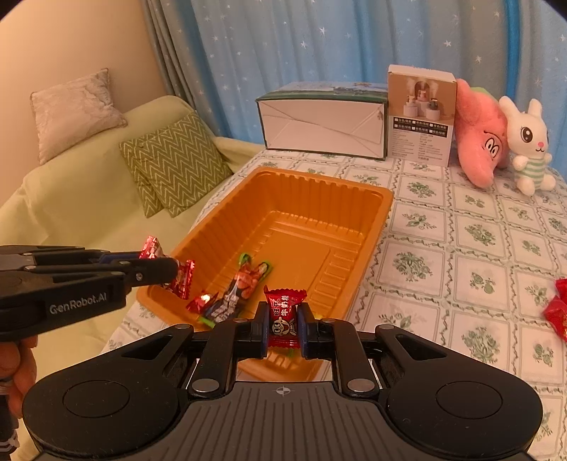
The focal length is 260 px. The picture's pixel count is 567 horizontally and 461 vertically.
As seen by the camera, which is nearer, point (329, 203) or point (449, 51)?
point (329, 203)

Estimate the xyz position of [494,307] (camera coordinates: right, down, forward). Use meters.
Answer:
(0.256, 0.074, 0.237)

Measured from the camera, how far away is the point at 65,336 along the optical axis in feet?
2.328

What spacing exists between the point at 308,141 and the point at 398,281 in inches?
14.43

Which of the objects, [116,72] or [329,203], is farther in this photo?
[116,72]

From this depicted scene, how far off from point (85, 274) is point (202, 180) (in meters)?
1.093

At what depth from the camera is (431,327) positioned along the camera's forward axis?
24.7 cm

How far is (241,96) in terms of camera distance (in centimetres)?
107.4

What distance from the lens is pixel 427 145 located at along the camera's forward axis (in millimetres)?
439

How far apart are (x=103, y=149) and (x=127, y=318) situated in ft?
3.228

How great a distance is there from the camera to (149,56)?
42.52 inches

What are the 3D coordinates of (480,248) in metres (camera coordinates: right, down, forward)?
(0.278, 0.004, 0.297)

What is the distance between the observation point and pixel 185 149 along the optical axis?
1059 millimetres

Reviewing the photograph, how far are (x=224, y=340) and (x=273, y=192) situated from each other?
34.6cm

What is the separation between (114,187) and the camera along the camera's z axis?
3.324 ft

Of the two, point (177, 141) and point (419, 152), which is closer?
point (419, 152)

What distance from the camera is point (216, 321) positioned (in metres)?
0.272
